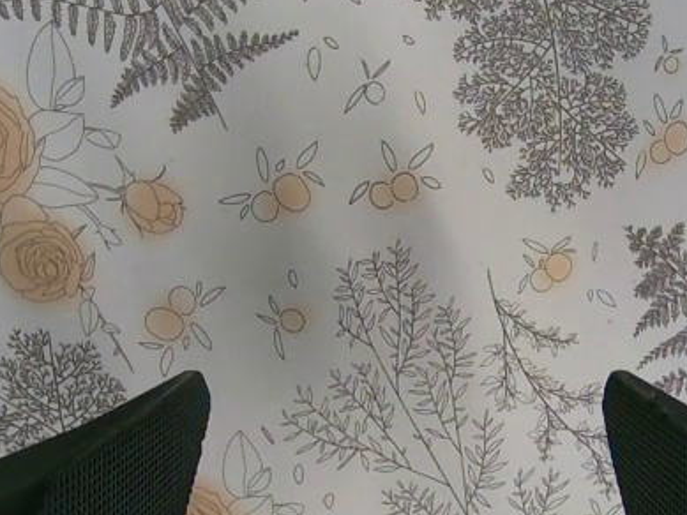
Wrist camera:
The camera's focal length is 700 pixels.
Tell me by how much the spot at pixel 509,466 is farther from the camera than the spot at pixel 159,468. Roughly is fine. 13cm
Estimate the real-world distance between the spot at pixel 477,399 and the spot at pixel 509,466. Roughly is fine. 3cm
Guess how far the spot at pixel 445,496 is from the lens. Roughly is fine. 25cm
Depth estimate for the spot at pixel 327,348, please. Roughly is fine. 24cm
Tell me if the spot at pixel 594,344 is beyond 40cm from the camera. no
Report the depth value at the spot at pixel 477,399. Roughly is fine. 24cm
